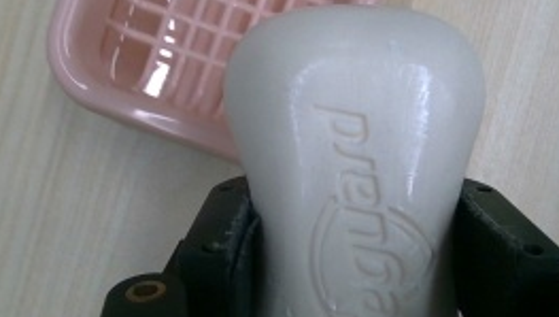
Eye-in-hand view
the pink plastic grid-bottomed soap tray at pixel (222, 13) depth from viewpoint: 159 mm.
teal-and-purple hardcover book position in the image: No teal-and-purple hardcover book in this image.
